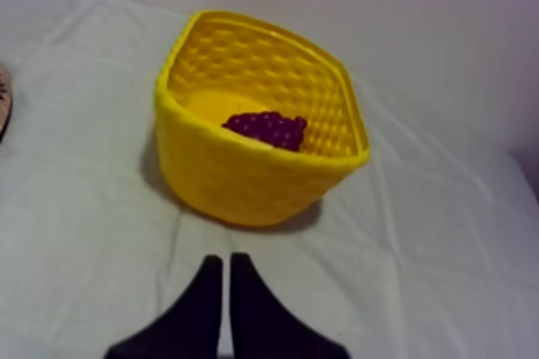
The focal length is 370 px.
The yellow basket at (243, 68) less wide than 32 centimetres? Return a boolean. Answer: True
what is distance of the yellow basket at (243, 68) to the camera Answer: The yellow basket at (243, 68) sits about 433 millimetres away.
